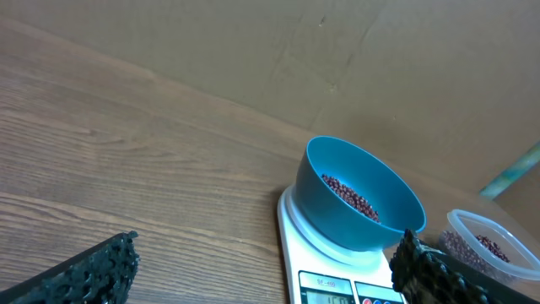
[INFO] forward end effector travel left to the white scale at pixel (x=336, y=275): 14.3 cm.
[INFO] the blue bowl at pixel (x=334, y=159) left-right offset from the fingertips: 9.6 cm right.
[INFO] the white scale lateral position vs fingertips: 7.3 cm right.
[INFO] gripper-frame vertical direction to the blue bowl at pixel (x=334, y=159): Down.
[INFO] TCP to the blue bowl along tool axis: 30.0 cm.
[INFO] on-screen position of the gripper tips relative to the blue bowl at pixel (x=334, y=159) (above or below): Below.
